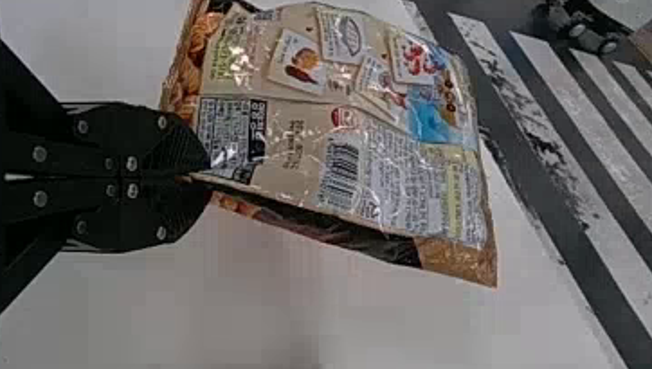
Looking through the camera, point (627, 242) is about 2.14 meters away.
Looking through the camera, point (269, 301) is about 0.27 meters away.
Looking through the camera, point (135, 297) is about 0.24 meters away.
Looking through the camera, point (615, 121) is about 3.08 meters away.
